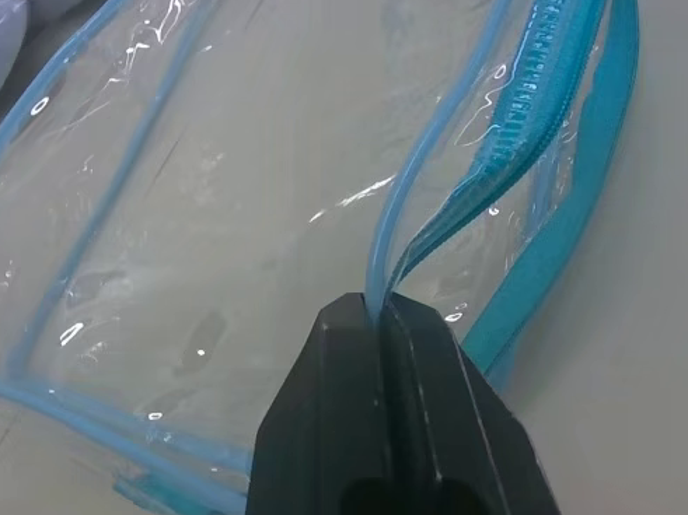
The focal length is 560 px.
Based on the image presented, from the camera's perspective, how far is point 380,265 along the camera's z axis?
0.314 ft

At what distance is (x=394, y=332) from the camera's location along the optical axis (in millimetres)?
76

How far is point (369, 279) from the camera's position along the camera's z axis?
94 millimetres

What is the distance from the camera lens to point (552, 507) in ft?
0.187

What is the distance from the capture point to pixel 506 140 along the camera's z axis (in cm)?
9.3

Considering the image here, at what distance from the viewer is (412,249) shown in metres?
0.096

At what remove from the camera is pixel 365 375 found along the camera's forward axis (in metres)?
0.067

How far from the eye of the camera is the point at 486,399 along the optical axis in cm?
6.6

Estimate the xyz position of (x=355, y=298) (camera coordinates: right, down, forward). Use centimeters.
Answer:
(0.2, 0.7, 8.9)

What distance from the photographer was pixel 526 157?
94mm
